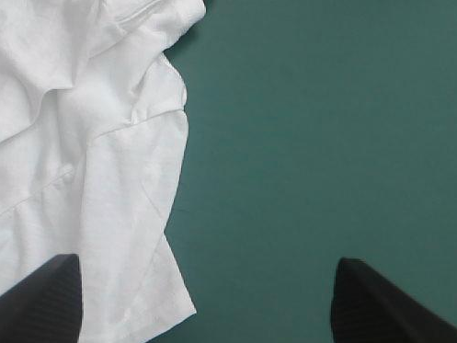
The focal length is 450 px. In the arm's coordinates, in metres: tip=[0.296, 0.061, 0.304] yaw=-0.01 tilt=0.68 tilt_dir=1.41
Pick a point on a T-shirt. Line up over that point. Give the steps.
T-shirt: pixel (49, 108)
Going straight down, the gripper lands at: (164, 305)
Offset right in the image ≈ -0.097 m
Offset up in the image ≈ 0.147 m
Image right, in the arm's axes = (cos(yaw), sin(yaw)) = (cos(-0.01), sin(-0.01)) = (1.000, -0.010)
Image up, in the arm's axes = (-sin(yaw), cos(yaw)) = (0.010, 1.000)
Move = offset right * image right + offset up * image up = -0.097 * (1.000, -0.010) + 0.147 * (0.010, 1.000) = (-0.096, 0.148) m
New position = tip + move = (0.296, 0.061) + (-0.096, 0.148) = (0.200, 0.209) m
Length of the move = sqrt((-0.096)^2 + 0.148^2) = 0.176 m
Lined up before the move (within 0.02 m)? 0.176 >= 0.02, so no
